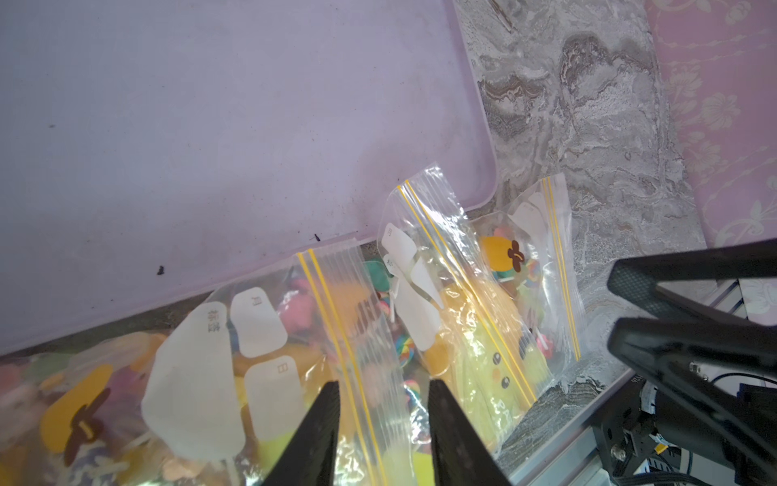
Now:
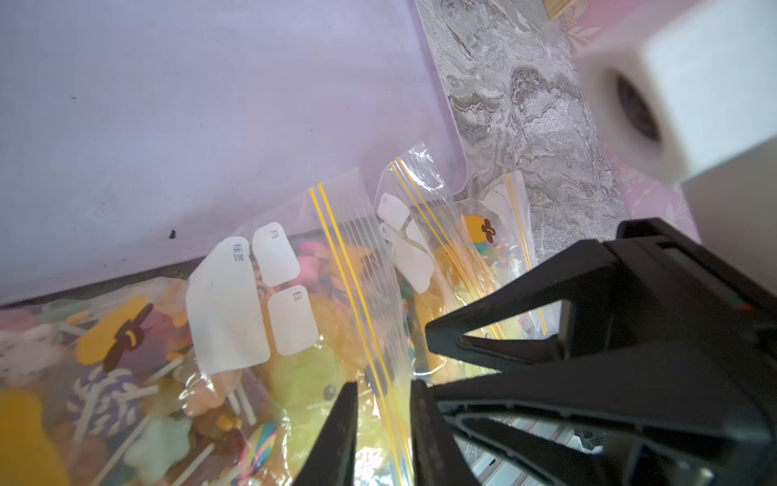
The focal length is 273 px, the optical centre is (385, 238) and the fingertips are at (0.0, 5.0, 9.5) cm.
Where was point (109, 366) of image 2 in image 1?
[69, 458]
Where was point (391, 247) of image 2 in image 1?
[396, 283]
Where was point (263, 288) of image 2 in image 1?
[240, 360]
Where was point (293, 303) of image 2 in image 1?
[277, 378]
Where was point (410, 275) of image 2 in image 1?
[412, 329]
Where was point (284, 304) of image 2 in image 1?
[266, 380]
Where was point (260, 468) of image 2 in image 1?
out of view
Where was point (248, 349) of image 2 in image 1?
[220, 440]
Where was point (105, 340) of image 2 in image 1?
[63, 427]
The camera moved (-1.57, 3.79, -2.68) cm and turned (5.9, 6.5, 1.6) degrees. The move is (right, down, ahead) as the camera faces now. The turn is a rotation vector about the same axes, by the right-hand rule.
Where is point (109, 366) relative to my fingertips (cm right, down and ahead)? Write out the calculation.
Match in image 1: (69, 458)
Lens distortion: small
Without the rotation = (69, 458) rotated by (-5.9, -6.5, -1.6) degrees = (-50, 566)
Shift in y = 566 - 366 = 200 px
Pixels from centre = 566 - 238 = 328 px
Depth = (focal length * move down - pixels from centre * move ahead) / shift = (273 * 3.79 - 328 * (-2.68)) / 200 = (1034.67 - (-879.04)) / 200 = 1913.71 / 200 = 9.6 cm
Right of the camera ~ -9.8 cm
Down from the camera ~ 4.2 cm
Offset = (right, down, depth) - fingertips = (-9.8, 4.2, 9.6) - (0.0, 5.0, 9.5) = (-9.8, -0.8, 0.1) cm
Between the fingers? no
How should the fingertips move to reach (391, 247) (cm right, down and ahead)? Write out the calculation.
Match in image 1: (396, 283)
Lens distortion: small
Without the rotation = (396, 283) rotated by (-5.9, -6.5, -1.6) degrees = (367, 313)
Shift in y = 313 - 247 = 66 px
Pixels from centre = 313 - 238 = 75 px
Depth = (focal length * move down - pixels from centre * move ahead) / shift = (273 * 3.79 - 75 * (-2.68)) / 66 = (1034.67 - (-201)) / 66 = 1235.67 / 66 = 18.7 cm
Right of the camera = (x - centre x) * depth / focal length = (391 - 385) * 18.7 / 273 = 0.4 cm
Down from the camera = (y - centre y) * depth / focal length = (247 - 238) * 18.7 / 273 = 0.6 cm
Offset = (right, down, depth) - fingertips = (0.4, 0.6, 18.7) - (0.0, 5.0, 9.5) = (0.4, -4.4, 9.2) cm
Between the fingers? no
